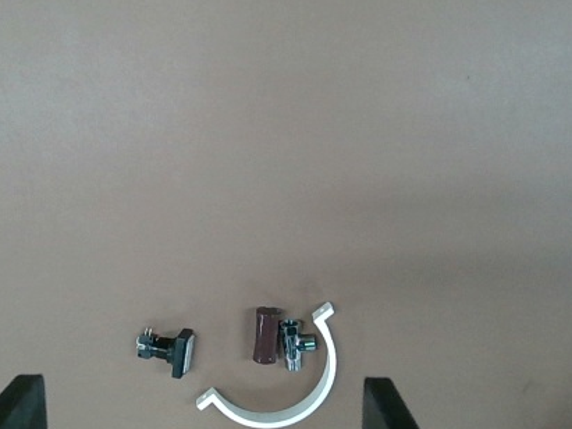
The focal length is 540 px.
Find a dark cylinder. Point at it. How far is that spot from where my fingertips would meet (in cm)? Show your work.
Where the fingertips would meet: at (204, 407), depth ≈ 16.4 cm
Dark cylinder: at (266, 315), depth ≈ 62.4 cm
Ahead = object depth - fingertip depth = 62.4 - 16.4 = 46.0 cm
Right of the fingertips ≈ 4.3 cm
Down from the fingertips ≈ 6.7 cm
Straight-line distance = √(ahead² + right² + down²) = √(46.0² + 4.3² + 6.7²) = 46.7 cm
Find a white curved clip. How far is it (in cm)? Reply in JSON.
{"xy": [253, 419], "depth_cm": 64.4}
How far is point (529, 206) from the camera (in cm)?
63.1
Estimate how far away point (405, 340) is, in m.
0.650
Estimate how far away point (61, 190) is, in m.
0.626
